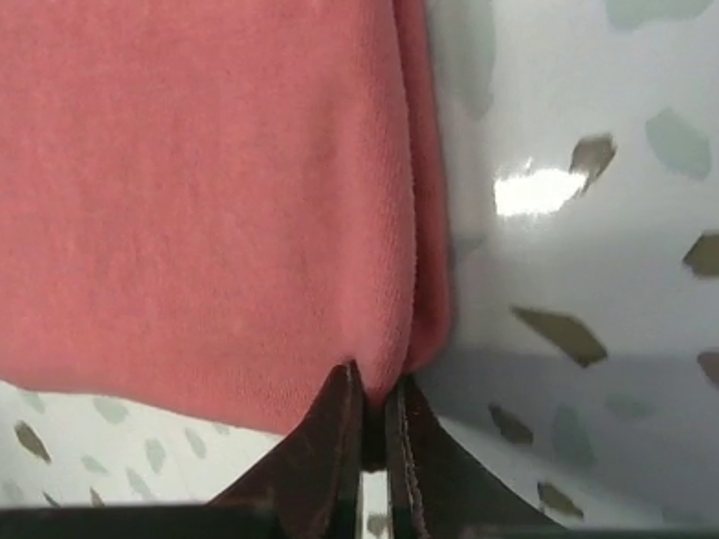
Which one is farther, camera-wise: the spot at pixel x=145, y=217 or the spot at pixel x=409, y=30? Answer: The spot at pixel x=145, y=217 sits farther back.
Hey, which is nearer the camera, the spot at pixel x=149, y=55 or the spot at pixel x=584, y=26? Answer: The spot at pixel x=584, y=26.
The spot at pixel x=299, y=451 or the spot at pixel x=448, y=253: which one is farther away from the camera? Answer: The spot at pixel x=448, y=253, by depth.
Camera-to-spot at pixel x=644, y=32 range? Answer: 10 cm from the camera.
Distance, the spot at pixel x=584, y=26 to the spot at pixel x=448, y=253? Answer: They're about 5 cm apart.
